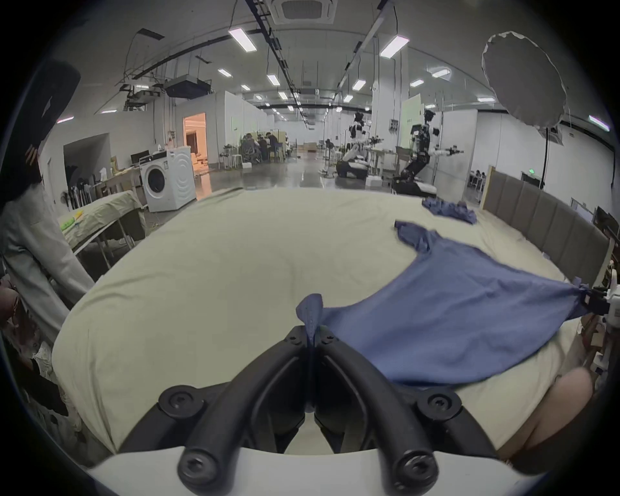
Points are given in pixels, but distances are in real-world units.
### How far is the spot at 193,196 located from the spot at 455,157? Reply in plain English.
Between the spot at 193,196 and the spot at 455,157, the distance is 14 feet.

### Find the distance between the spot at 431,150 and the camera. Reply in plain English.
The distance between the lens and the spot at 431,150 is 7 feet.

### From where this photo was taken, how far away is the spot at 455,157? Reply in plain English.
Looking through the camera, the spot at 455,157 is about 7 feet away.

### Am I right that the spot at 361,222 is closer to the camera than the spot at 184,186, or not? True or false?
True.

### Distance of the spot at 250,271 relative to the spot at 431,150? Reply in plain English.
The actual distance between the spot at 431,150 and the spot at 250,271 is close to 10 feet.

### What is the distance between the camera and the spot at 193,196? Reply in plain English.
From the viewpoint of this photo, the spot at 193,196 is 8 feet away.

